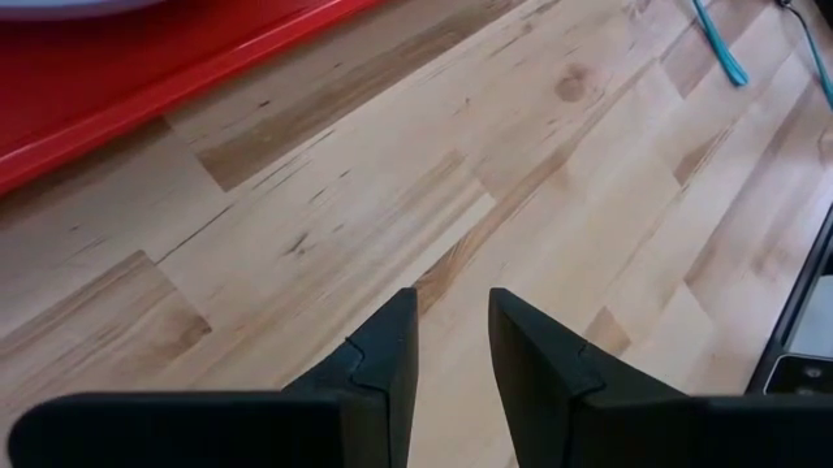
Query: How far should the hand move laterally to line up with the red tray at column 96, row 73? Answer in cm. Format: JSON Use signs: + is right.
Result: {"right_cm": -14}
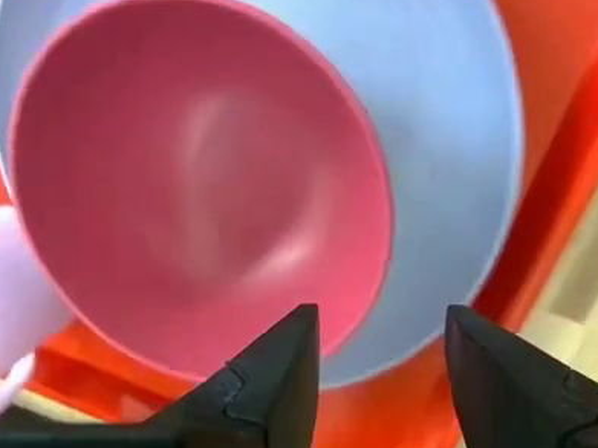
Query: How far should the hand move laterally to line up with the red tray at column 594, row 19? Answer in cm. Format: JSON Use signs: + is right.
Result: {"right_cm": 10}
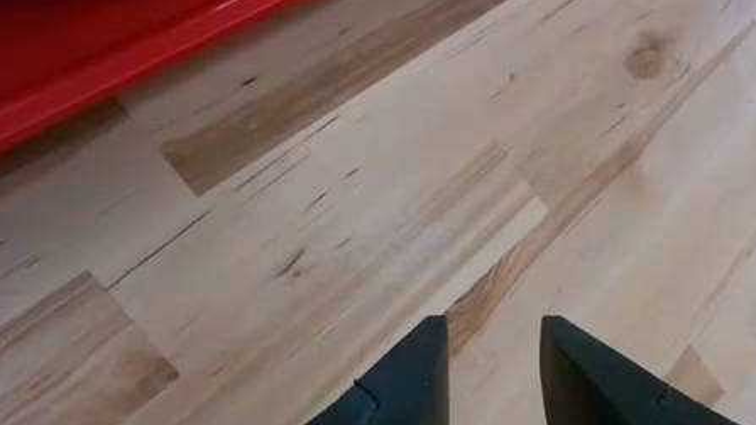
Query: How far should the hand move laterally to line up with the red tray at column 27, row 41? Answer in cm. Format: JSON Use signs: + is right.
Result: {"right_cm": -15}
